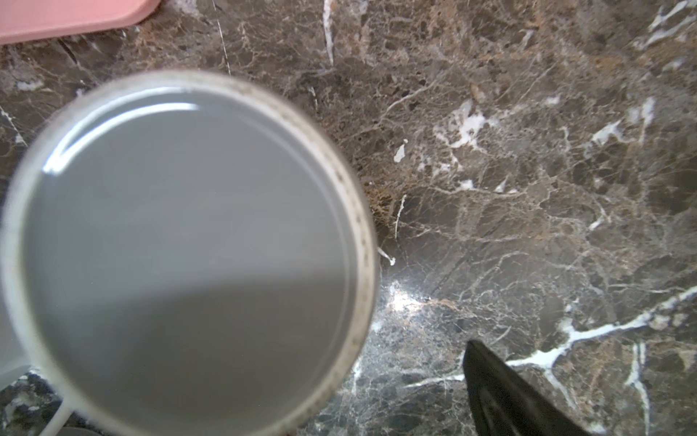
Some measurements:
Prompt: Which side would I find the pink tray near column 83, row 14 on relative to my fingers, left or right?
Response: Confirmed: left.

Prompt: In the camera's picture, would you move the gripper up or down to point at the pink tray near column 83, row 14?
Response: Needs to go up.

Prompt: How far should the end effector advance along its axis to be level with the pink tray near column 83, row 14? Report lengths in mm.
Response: 119 mm ahead.

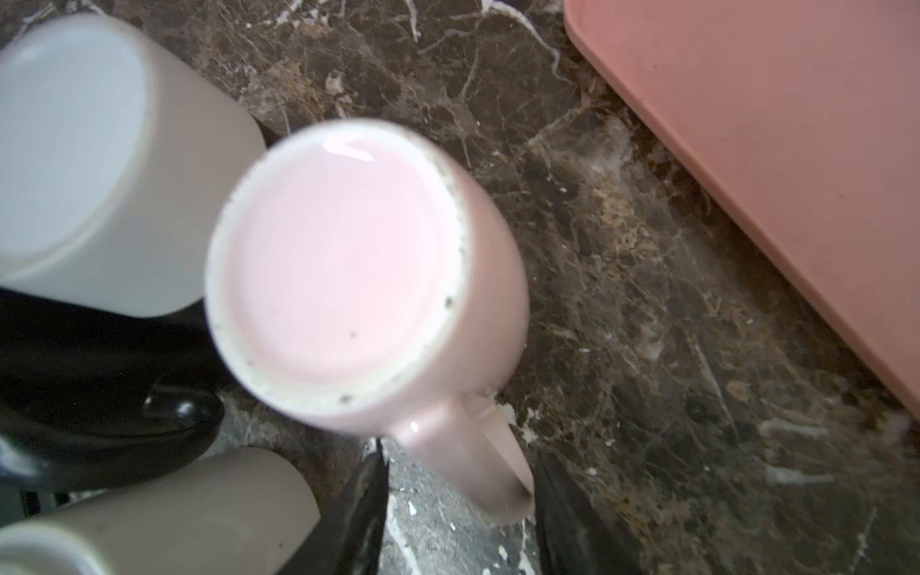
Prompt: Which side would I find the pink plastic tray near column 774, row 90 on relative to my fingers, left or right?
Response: Confirmed: right.

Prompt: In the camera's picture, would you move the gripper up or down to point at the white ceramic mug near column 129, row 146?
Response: Needs to go up.

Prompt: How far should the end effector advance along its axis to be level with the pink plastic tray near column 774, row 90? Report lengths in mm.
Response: 111 mm ahead.

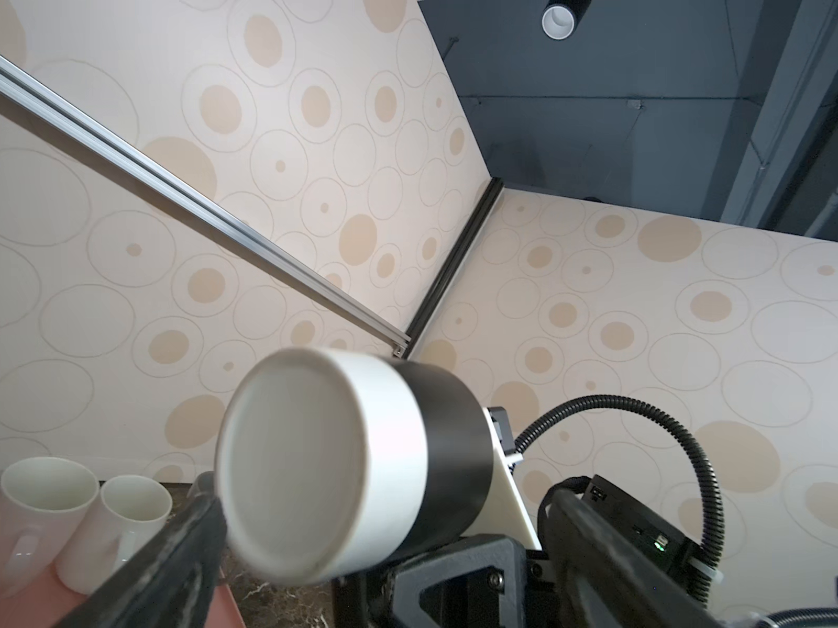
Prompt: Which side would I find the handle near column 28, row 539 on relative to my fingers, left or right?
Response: Confirmed: left.

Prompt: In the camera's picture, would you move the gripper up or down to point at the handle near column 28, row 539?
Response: Needs to go down.

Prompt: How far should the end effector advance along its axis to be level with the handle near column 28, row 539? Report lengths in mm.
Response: 137 mm ahead.

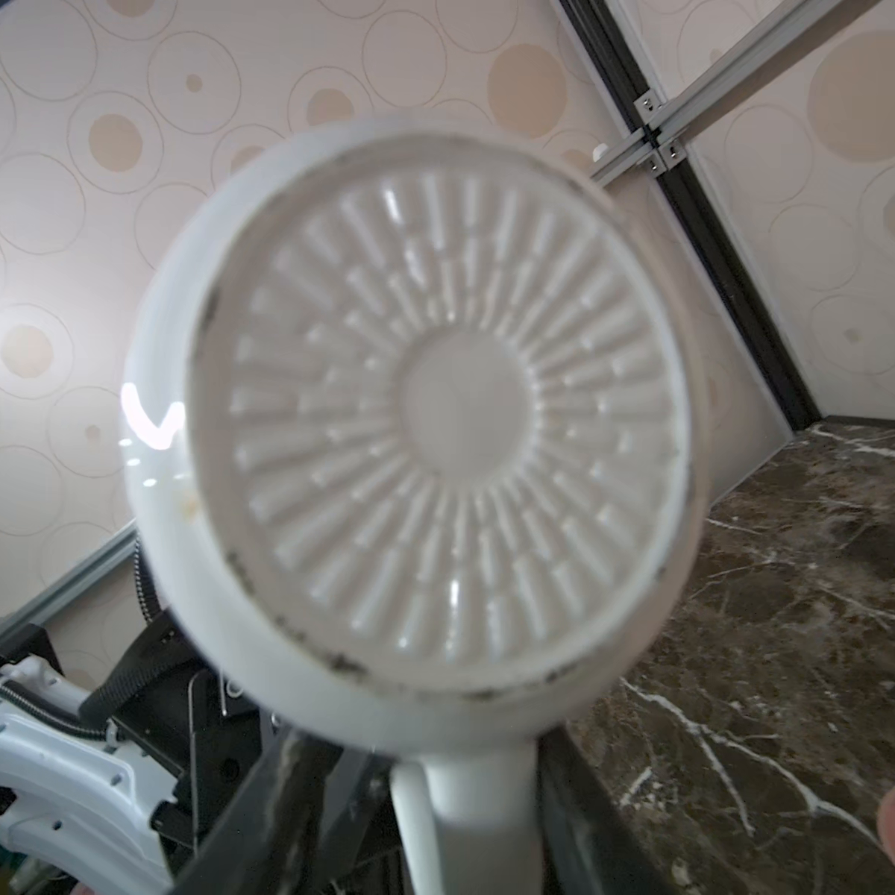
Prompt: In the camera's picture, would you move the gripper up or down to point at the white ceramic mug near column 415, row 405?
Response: Needs to go up.

